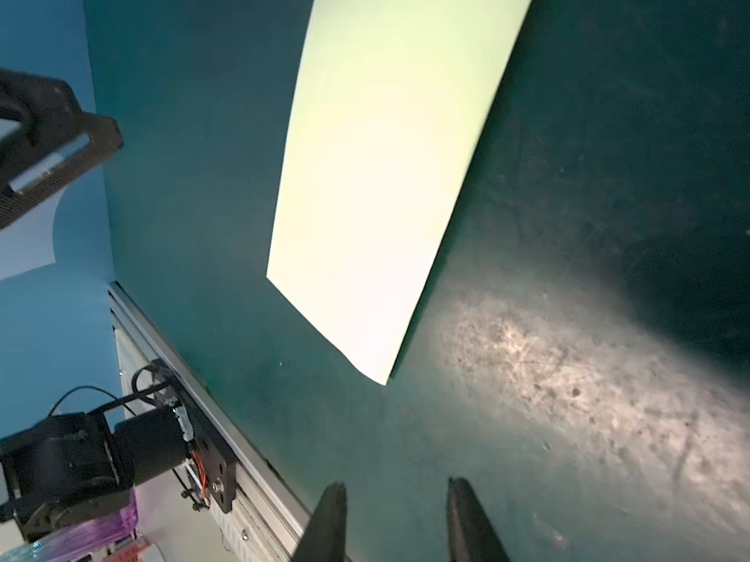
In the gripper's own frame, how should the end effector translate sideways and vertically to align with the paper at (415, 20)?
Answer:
0.014 metres to the right and 0.103 metres up.
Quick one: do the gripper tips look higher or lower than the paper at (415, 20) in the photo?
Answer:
Lower.
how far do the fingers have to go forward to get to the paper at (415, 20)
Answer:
~0.121 metres.
